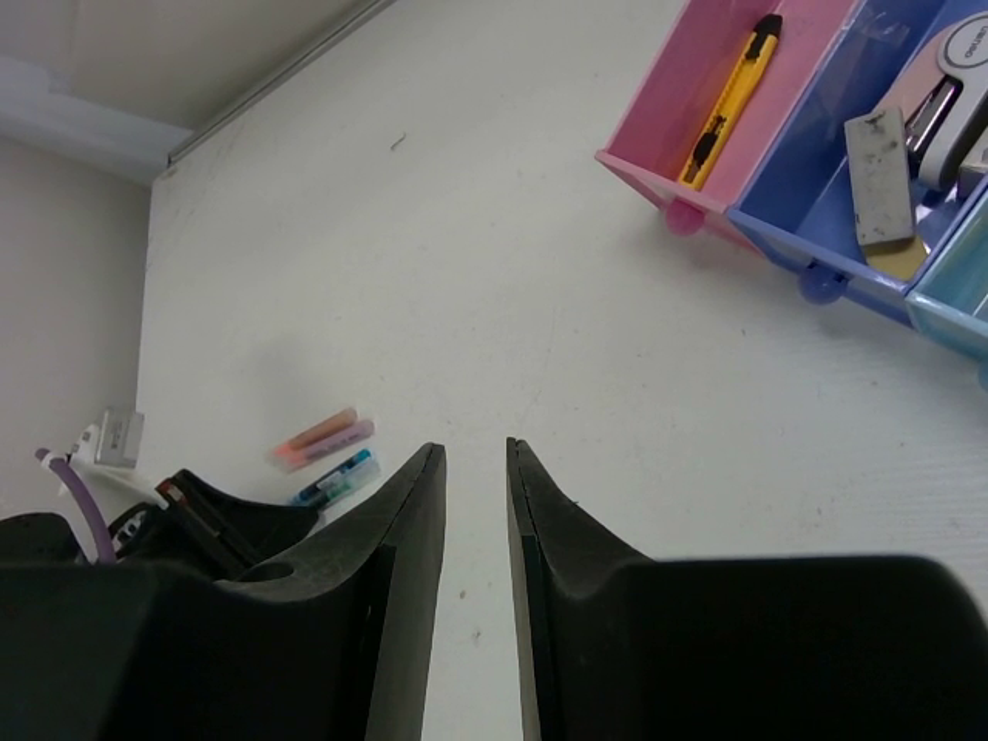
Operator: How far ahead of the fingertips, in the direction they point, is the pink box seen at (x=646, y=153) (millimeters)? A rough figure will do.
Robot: 203 millimeters
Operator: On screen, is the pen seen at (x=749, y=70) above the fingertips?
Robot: yes
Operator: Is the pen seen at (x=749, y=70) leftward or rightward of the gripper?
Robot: right
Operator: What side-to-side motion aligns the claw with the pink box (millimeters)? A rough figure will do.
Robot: right by 82 millimeters
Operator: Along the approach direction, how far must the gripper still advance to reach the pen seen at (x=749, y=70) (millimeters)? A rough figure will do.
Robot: 240 millimeters
